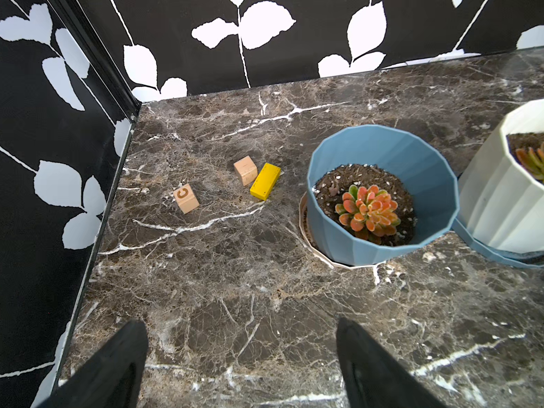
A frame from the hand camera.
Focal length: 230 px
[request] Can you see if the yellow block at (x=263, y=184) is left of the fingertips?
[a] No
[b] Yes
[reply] [a]
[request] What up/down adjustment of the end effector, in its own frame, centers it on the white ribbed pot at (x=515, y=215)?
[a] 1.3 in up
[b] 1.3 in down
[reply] [b]
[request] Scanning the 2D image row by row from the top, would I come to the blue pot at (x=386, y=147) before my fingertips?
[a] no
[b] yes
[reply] [b]
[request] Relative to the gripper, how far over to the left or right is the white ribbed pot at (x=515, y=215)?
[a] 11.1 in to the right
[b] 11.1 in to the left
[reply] [a]
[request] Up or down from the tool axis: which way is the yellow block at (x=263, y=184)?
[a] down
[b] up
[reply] [a]
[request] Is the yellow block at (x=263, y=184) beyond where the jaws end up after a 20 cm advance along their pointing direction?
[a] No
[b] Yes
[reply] [b]
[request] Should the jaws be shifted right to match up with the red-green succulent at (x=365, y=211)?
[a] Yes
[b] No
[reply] [a]
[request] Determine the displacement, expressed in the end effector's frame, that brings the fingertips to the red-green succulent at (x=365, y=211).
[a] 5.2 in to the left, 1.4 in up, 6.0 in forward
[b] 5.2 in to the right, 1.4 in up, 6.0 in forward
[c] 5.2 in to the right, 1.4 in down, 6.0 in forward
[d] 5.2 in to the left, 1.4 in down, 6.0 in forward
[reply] [c]
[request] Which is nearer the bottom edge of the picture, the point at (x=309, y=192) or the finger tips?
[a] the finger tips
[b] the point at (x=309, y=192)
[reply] [a]
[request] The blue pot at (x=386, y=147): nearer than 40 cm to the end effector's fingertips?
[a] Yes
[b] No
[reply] [a]
